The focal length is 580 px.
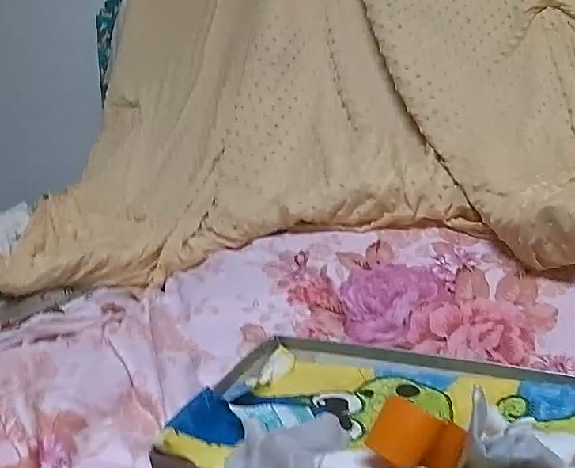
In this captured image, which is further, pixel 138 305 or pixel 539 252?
pixel 138 305

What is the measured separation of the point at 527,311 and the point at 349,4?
63.3cm

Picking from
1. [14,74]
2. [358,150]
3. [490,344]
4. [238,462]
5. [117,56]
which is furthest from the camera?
[14,74]

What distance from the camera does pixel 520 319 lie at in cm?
62.4

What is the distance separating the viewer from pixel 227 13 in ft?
3.648

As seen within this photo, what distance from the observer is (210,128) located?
1.004m

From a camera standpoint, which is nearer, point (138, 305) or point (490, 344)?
point (490, 344)

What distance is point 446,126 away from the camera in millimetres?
834

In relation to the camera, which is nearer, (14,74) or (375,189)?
(375,189)

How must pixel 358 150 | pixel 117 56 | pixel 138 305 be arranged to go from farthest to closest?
pixel 117 56 > pixel 358 150 > pixel 138 305

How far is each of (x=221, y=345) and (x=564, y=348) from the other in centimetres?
38.9

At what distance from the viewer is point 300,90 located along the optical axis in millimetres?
931

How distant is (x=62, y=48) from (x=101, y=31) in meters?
0.132

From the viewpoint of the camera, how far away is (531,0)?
2.983ft

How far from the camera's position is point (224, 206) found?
2.794 feet

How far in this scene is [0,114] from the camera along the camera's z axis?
4.849 feet

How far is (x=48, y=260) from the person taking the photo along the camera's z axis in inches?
30.24

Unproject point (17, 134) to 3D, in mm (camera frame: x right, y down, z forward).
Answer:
(-719, -296, 1468)

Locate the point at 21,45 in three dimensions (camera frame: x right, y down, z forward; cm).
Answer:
(-69.4, -53.9, 142.4)

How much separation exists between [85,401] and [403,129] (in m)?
0.603

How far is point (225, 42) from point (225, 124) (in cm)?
23.6

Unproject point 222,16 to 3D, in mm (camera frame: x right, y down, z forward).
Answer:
(-121, -439, 1117)

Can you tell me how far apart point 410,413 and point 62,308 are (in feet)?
1.627
